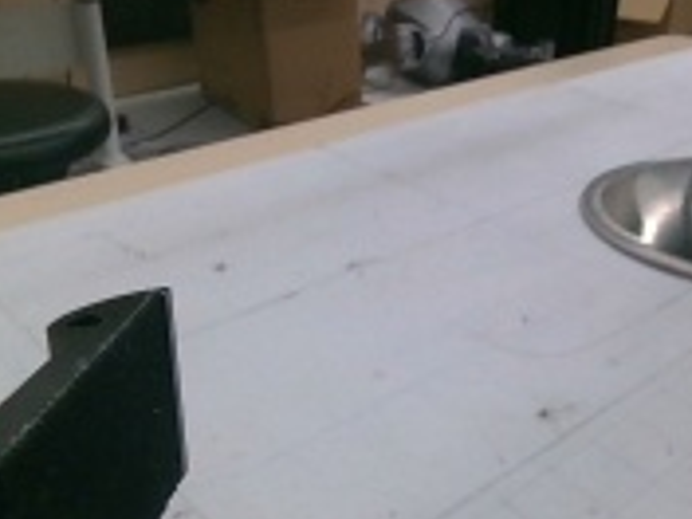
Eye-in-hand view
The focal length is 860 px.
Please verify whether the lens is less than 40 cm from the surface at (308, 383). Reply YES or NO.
YES

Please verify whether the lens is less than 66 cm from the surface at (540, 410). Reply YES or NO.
YES

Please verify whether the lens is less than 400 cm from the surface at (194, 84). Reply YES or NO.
YES

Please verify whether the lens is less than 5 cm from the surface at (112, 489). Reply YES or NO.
NO

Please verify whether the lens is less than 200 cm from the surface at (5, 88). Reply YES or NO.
YES

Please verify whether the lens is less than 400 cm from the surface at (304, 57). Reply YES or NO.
YES

